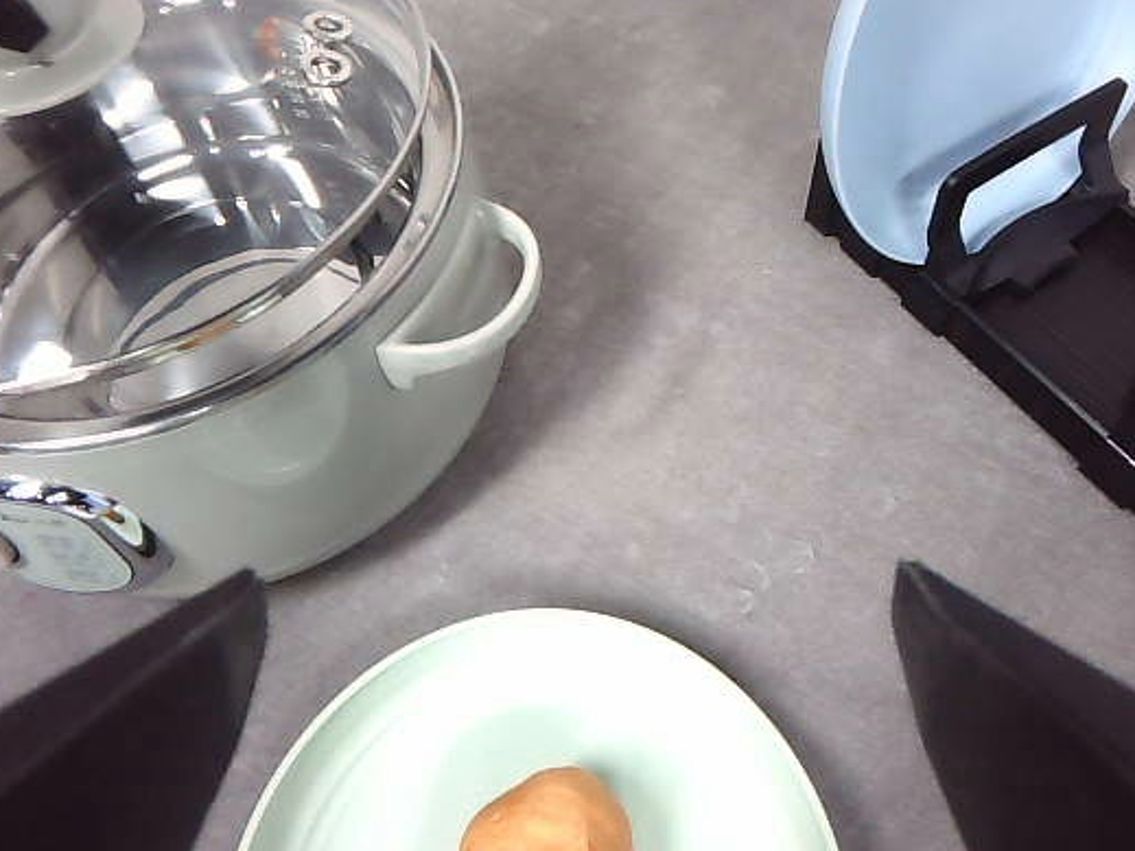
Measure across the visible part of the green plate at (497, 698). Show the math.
Real size: about 17.0 cm
Opposite edges: (291, 749), (790, 749)
Apparent size = 790 - 291 = 499 px
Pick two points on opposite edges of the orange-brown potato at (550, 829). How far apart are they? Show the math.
Real size: about 5.1 cm
Opposite edges: (466, 829), (628, 829)
Apparent size = 628 - 466 = 162 px
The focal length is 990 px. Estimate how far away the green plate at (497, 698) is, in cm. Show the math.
Distance from the camera = focal length * real size / apparent size = 990 * 17.0 / 499 = 33.7 cm
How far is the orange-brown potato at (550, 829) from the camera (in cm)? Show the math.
Distance from the camera = focal length * real size / apparent size = 990 * 5.1 / 162 = 31.2 cm
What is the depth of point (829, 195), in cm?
47.3
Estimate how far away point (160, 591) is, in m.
0.366
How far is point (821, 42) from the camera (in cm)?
57.5
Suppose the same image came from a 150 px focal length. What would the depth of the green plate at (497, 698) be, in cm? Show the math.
Distance from the camera = focal length * real size / apparent size = 150 * 17.0 / 499 = 5.1 cm
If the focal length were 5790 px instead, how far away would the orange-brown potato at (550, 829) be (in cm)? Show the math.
Distance from the camera = focal length * real size / apparent size = 5790 * 5.1 / 162 = 182.3 cm
